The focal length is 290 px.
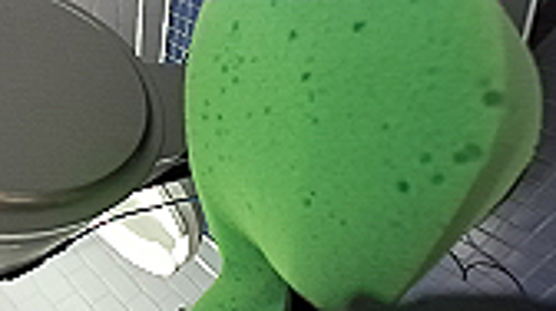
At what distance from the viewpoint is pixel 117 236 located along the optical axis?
884 millimetres

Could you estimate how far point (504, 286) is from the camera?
0.607m

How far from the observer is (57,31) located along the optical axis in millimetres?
147

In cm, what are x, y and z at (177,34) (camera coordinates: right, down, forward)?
(-34.7, -46.0, 107.4)

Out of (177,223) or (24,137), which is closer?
(24,137)

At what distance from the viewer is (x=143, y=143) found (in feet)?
0.522

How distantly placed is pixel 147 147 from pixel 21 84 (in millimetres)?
60

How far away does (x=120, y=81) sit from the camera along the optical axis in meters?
0.159

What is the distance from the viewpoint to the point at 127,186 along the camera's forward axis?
0.493ft

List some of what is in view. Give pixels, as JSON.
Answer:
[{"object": "bright green sponge", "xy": [349, 150]}]

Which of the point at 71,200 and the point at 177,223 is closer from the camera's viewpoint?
the point at 71,200

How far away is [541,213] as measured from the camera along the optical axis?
54.0 cm

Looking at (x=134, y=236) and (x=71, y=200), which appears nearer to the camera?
(x=71, y=200)

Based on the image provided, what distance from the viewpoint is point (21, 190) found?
117mm

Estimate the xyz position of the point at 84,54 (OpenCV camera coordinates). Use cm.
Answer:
(-9.8, -5.5, 15.1)

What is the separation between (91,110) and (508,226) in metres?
0.732

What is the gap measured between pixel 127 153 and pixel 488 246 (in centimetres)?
73.1

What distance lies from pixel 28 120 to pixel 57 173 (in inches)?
1.04
